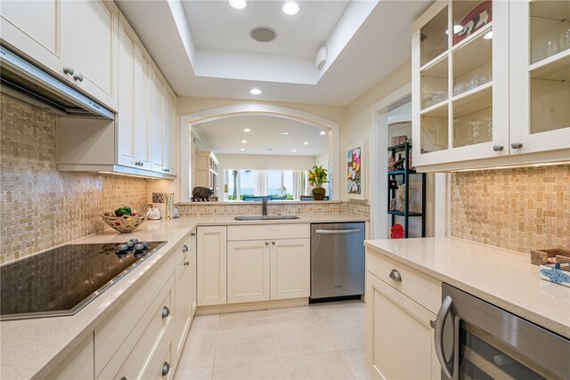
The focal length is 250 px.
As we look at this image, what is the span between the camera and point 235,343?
2035 mm

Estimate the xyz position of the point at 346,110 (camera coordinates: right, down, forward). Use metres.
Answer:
(0.80, -1.04, 3.33)

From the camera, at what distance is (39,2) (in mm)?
907

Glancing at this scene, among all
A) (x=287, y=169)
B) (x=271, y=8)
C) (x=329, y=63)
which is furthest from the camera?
(x=287, y=169)

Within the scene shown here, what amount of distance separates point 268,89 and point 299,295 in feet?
7.31

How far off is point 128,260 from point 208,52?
211 centimetres

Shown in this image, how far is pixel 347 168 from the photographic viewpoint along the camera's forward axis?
312cm

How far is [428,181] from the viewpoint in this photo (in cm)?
211

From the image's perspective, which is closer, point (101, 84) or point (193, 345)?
point (101, 84)

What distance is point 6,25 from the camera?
77cm

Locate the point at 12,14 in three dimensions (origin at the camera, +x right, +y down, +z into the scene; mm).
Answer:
(-852, -547, 790)

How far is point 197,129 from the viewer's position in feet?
17.3

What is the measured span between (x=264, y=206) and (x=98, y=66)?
2.06 m

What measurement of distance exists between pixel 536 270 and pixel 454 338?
454 millimetres

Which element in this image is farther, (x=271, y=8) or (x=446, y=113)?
(x=271, y=8)

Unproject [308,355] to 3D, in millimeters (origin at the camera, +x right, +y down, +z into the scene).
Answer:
(176, 1235, 1888)

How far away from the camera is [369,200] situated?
274cm

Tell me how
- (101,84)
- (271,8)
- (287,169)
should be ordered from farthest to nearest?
(287,169), (271,8), (101,84)

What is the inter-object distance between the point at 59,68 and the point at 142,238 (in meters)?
1.05

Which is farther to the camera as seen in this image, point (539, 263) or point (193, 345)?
point (193, 345)

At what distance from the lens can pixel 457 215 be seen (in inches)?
65.2

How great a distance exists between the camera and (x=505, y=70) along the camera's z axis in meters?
1.05

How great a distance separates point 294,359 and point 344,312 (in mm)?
885
